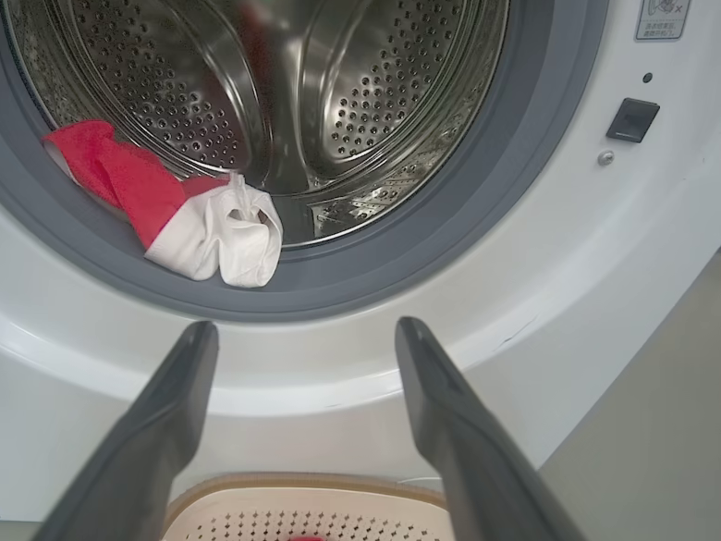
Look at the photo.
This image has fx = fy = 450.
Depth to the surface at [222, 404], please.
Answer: 34.9 cm
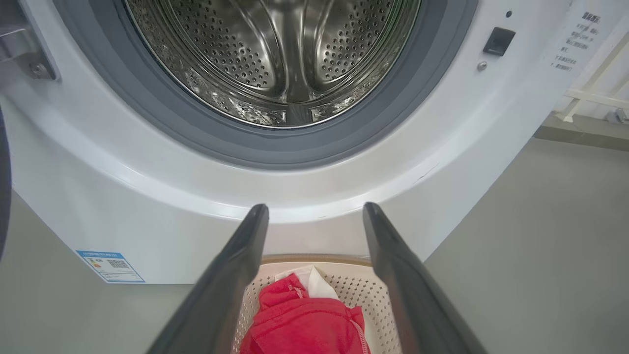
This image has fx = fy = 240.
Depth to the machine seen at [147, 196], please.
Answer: 28.3 cm
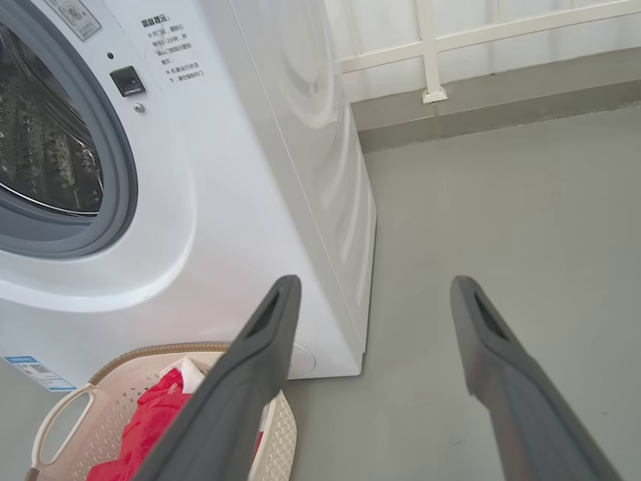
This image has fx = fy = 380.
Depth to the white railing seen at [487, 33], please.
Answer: 110.4 cm
